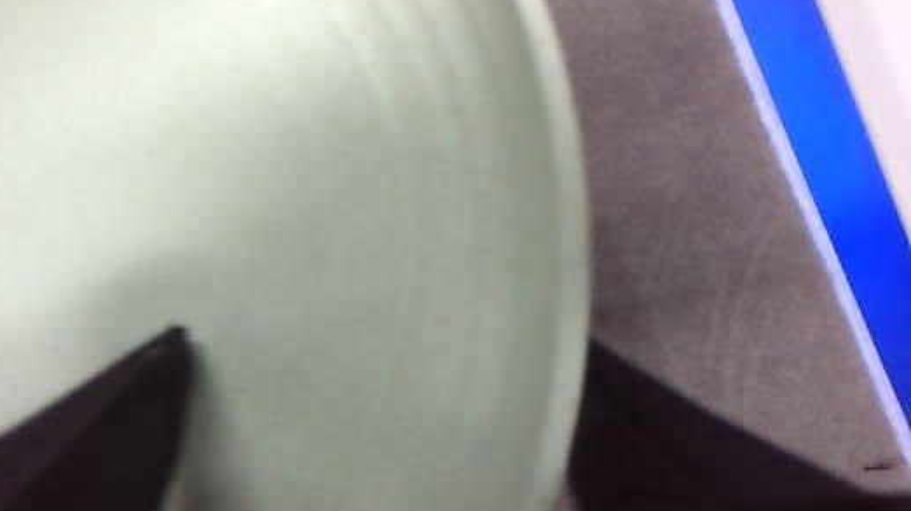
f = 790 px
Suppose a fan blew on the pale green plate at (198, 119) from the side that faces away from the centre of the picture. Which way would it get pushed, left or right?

right

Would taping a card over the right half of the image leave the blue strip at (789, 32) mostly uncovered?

no

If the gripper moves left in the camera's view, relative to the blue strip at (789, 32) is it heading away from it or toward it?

away from it

